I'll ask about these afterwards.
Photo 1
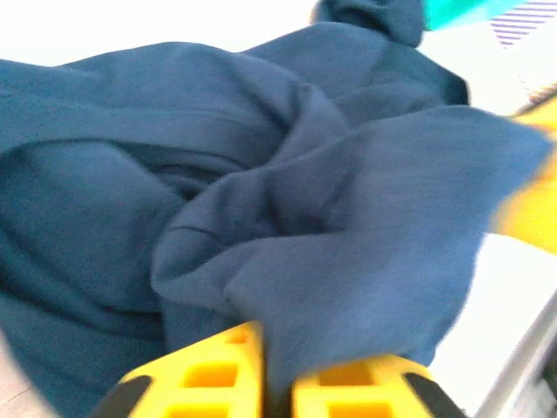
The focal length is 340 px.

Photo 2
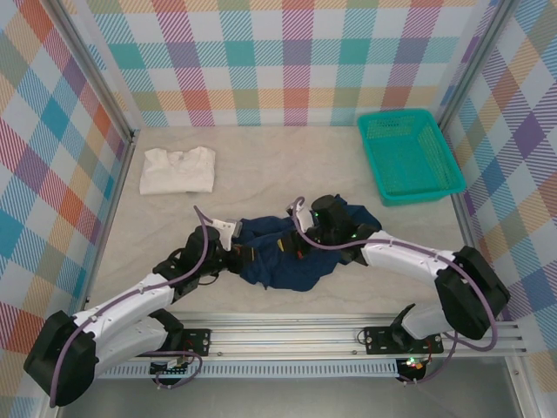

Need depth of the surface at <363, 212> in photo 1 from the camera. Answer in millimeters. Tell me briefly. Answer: Depth: 83 millimeters.
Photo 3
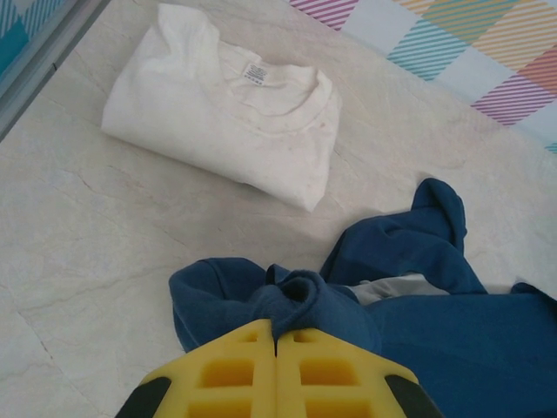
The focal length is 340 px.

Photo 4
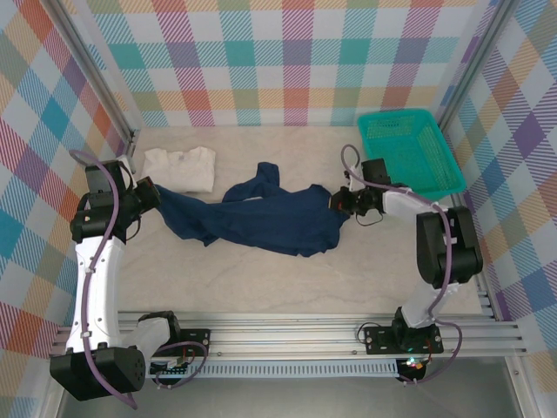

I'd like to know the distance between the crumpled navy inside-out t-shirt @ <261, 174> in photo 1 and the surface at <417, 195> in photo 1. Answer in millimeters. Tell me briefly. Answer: 73 millimeters or so.
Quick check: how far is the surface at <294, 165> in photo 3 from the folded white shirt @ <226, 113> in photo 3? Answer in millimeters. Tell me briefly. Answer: ~92 millimeters
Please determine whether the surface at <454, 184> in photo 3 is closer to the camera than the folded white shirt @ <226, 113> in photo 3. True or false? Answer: False.
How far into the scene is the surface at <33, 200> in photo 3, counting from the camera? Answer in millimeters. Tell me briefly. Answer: Close to 311 millimeters.
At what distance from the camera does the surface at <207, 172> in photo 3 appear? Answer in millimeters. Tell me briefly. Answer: Maybe 377 millimeters.
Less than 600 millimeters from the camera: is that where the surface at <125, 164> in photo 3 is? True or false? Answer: True.
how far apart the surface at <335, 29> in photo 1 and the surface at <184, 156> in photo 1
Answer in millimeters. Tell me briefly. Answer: It comes to 182 millimeters.
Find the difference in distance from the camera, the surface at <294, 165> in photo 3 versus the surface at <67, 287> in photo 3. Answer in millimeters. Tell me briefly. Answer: About 78 millimeters further away.
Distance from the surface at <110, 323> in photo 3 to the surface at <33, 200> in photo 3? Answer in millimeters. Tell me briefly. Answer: Best guess: 134 millimeters.
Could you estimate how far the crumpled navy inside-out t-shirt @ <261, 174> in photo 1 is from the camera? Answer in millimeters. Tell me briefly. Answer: Approximately 142 millimeters.
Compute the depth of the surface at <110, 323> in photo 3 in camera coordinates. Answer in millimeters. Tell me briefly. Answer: Approximately 301 millimeters.
